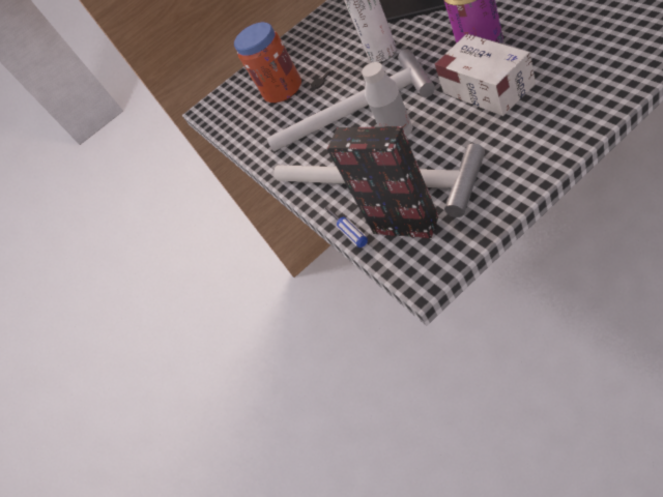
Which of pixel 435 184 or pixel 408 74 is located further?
pixel 408 74

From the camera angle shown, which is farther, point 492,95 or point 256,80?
point 256,80

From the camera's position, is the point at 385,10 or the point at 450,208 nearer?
the point at 450,208

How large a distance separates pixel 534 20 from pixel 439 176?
0.367m

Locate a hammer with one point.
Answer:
(355, 103)

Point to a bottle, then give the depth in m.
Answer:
(384, 98), 0.899 m

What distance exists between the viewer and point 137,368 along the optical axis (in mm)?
1837

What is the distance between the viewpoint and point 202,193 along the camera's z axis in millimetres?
2219

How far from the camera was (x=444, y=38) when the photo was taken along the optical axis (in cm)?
107.2

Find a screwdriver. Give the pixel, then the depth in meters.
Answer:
(349, 230), 0.864 meters

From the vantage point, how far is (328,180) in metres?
0.947

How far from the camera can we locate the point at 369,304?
1648 mm

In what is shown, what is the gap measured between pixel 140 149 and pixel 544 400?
1.880m

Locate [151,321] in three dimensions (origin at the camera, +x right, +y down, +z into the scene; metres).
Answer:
(-0.547, 0.223, 1.930)

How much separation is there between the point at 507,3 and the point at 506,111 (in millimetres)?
276

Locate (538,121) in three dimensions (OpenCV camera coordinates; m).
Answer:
(0.292, -0.179, 0.873)

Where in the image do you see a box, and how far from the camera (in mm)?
(384, 180), 754 mm

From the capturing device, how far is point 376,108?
91.5cm

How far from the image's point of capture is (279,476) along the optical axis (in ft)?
4.777

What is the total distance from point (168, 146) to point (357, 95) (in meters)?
1.617

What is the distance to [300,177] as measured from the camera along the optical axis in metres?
0.971
